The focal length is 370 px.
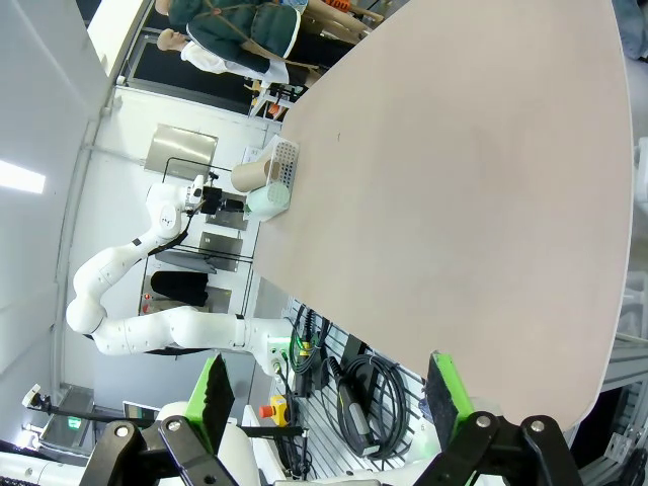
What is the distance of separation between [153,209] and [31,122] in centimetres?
213.1

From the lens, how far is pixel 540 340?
25.8 cm

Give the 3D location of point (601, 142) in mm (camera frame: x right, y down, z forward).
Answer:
(219, -91, 224)

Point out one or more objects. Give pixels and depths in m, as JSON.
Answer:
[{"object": "basket", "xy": [286, 163], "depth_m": 0.960}]

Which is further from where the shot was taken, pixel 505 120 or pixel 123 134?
pixel 123 134

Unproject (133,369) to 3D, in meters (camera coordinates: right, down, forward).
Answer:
(-2.207, 1.288, 3.688)

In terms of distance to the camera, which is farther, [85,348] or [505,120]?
[85,348]

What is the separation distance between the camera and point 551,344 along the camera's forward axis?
0.25 m

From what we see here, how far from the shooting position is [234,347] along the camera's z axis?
1075 millimetres

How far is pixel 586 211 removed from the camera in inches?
9.25

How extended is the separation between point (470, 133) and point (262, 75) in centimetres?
233.0

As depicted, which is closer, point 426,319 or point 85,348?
point 426,319

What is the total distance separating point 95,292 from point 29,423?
3.60 meters

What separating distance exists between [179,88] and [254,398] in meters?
3.78

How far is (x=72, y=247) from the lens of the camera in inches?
140.46

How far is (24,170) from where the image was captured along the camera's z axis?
2.15 meters

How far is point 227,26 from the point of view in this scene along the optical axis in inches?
69.36

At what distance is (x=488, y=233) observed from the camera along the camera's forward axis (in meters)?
0.33
